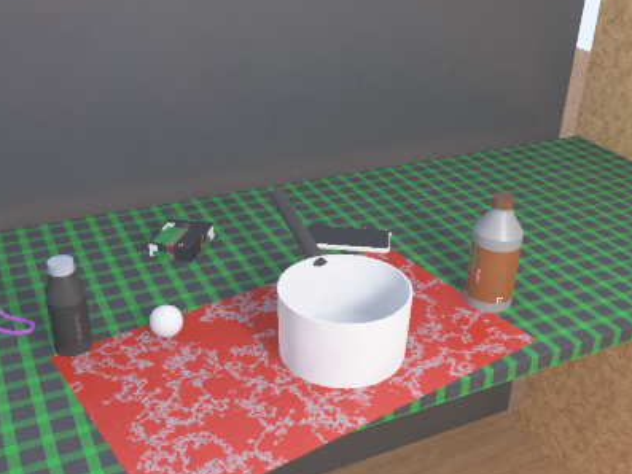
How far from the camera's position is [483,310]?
3.532ft

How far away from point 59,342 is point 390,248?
54.0cm

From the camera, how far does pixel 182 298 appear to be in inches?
43.00

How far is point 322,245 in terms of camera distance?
1.228m

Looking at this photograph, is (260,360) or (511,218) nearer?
(260,360)

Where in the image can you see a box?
(182,239)

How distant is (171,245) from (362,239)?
1.012 ft

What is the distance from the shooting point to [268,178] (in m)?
1.532

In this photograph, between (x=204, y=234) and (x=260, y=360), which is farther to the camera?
(x=204, y=234)

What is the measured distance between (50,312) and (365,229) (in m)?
0.543

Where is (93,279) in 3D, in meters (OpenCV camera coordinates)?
(-0.331, 0.063, 1.133)

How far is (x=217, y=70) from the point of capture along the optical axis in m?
1.387

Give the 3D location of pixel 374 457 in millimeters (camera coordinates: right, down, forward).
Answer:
(162, 606, 2058)

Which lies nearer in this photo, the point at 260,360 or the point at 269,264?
the point at 260,360

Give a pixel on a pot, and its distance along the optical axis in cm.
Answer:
(339, 301), 105.0 cm

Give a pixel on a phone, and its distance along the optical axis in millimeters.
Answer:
[351,239], 1246 millimeters

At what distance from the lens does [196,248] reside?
3.923 feet

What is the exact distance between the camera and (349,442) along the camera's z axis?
199.1cm

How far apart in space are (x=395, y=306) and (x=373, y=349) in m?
0.122

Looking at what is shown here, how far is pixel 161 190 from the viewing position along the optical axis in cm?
144.0
